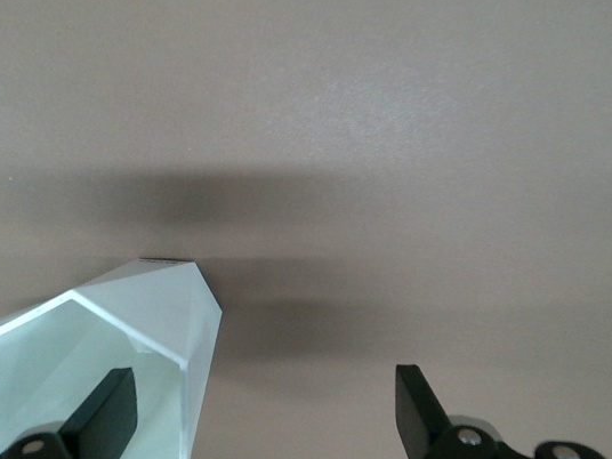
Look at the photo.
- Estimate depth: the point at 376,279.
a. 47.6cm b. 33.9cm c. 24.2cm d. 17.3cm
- c
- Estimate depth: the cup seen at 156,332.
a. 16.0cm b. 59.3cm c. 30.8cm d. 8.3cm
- a
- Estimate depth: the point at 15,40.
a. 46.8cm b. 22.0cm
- b
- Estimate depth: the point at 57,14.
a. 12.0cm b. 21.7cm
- b
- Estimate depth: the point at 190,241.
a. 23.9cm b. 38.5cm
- a
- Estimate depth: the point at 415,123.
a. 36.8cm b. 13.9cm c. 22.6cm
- c
